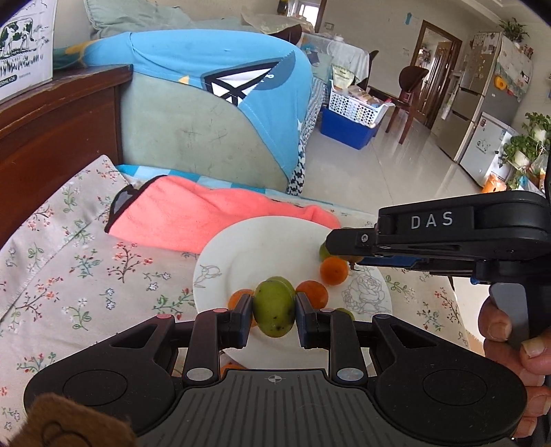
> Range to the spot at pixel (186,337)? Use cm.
approximately 9.1 cm
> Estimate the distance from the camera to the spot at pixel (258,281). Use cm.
approximately 25.3 cm
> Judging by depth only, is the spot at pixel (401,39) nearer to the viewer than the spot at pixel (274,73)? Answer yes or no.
no
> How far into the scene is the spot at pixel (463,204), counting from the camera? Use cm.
approximately 8.1 cm
